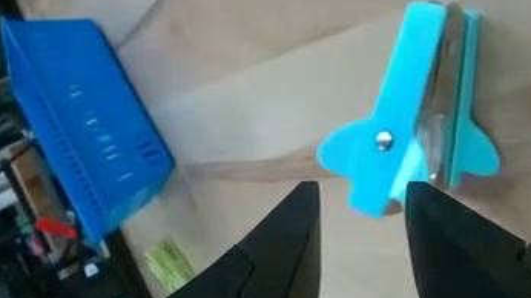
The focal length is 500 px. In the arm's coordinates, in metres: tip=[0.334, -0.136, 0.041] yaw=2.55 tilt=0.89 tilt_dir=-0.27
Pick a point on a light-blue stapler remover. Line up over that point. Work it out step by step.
Light-blue stapler remover: at (415, 112)
Where the gripper would land: (512, 120)
Error right in the picture ≈ -0.010 m
Error up in the picture ≈ 0.011 m
Picture right, in the arm's axes = (cos(yaw), sin(yaw)) = (cos(2.55), sin(2.55)) = (-0.830, 0.558)
Picture up, in the arm's axes = (-sin(yaw), cos(yaw)) = (-0.558, -0.830)
Move = error right × picture right + error up × picture up = -0.010 × (-0.830, 0.558) + 0.011 × (-0.558, -0.830) = (0.002, -0.015) m
Goal = tip + move = (0.334, -0.136) + (0.002, -0.015) = (0.336, -0.151) m
Distance to move = √(0.002² + (-0.015)²) = 0.015 m
Lined up to begin with (within 0.02 m)? 0.015 < 0.02, so yes
